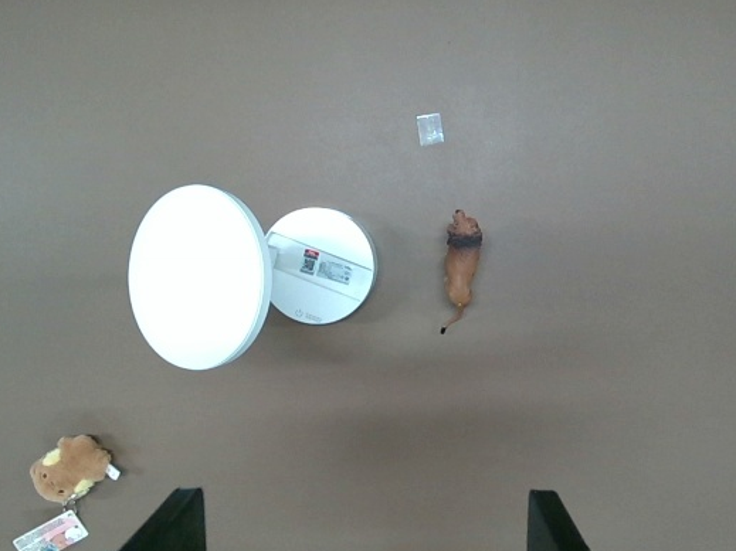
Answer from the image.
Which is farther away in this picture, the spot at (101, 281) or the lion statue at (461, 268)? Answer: the spot at (101, 281)
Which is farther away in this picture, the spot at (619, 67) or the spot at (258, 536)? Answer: the spot at (258, 536)
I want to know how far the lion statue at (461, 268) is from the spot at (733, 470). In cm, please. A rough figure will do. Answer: 37 cm
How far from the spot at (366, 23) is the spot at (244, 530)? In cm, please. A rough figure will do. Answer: 56 cm
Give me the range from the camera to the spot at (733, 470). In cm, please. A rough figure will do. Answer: 55 cm
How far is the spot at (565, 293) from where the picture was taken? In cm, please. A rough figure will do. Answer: 56 cm
